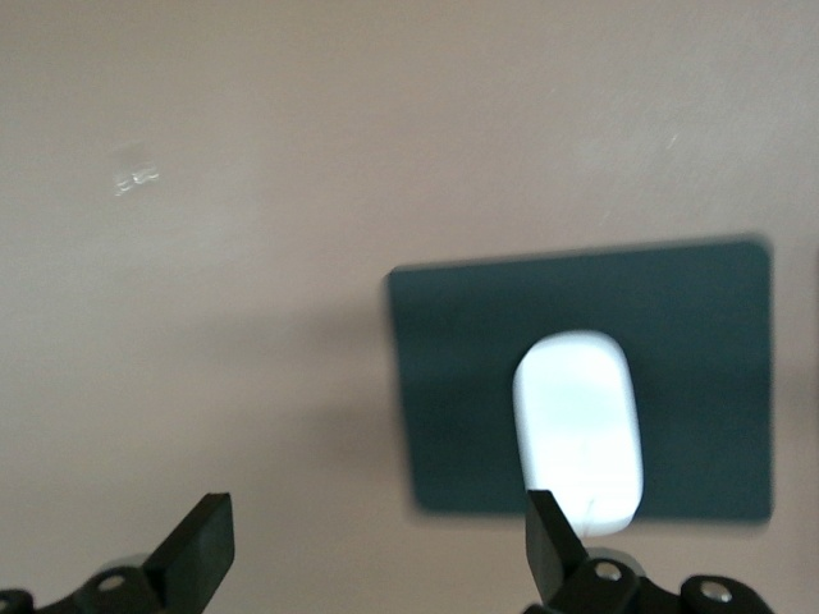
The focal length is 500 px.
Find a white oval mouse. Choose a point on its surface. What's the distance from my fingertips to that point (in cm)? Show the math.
Where the fingertips would meet: at (382, 499), depth ≈ 16.4 cm
White oval mouse: at (576, 409), depth ≈ 26.8 cm
Forward = object depth − fingertip depth = 26.8 − 16.4 = 10.4 cm
Right of the fingertips ≈ 9.9 cm
Down from the fingertips ≈ -0.9 cm
Straight-line distance = √(forward² + right² + down²) = √(10.4² + 9.9² + (-0.9)²) = 14.4 cm
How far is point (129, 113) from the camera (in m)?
0.32
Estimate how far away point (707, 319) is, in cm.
26.2
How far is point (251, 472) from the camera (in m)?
0.35
